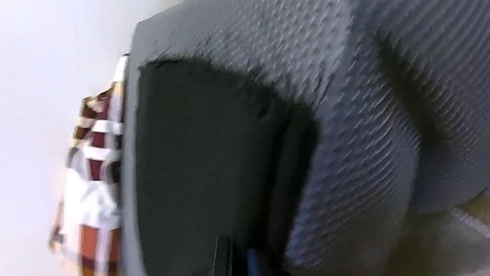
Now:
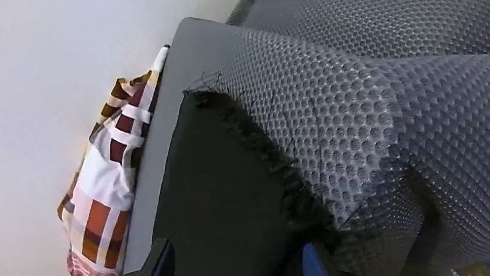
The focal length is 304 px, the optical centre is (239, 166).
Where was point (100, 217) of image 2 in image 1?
[92, 241]
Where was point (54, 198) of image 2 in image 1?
[45, 236]
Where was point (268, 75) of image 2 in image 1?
[219, 18]
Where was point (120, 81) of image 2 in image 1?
[86, 100]
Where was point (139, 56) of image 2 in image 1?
[100, 73]
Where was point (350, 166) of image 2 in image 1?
[317, 57]
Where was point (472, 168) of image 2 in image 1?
[450, 41]
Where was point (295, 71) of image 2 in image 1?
[244, 3]
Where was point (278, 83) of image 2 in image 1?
[230, 20]
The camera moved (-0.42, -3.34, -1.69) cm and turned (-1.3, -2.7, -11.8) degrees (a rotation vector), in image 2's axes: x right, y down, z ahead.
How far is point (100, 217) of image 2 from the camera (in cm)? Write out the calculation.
Match in image 1: (92, 241)
Lens distortion: too large to triangulate
Depth ≈ 65.2 cm
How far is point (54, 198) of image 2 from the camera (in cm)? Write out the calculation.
Match in image 1: (45, 236)
Lens distortion: too large to triangulate
Depth ≈ 77.2 cm
